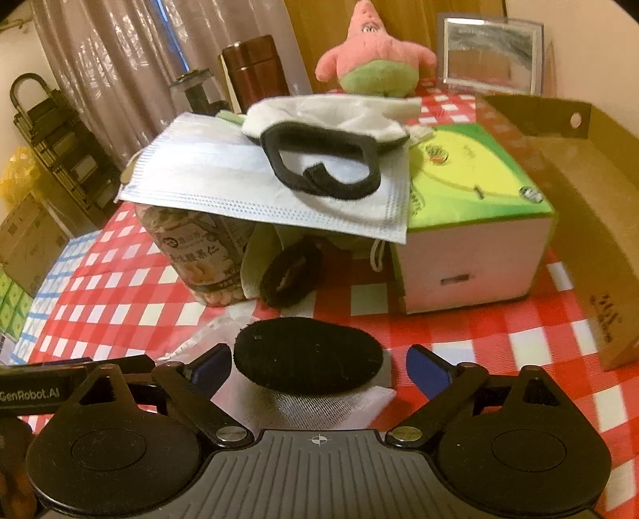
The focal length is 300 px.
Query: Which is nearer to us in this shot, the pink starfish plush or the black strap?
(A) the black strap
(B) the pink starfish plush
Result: A
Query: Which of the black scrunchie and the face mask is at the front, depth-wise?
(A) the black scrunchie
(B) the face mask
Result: B
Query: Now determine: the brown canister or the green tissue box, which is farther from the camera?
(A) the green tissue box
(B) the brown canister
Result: B
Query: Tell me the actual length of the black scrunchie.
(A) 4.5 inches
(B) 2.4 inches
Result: B
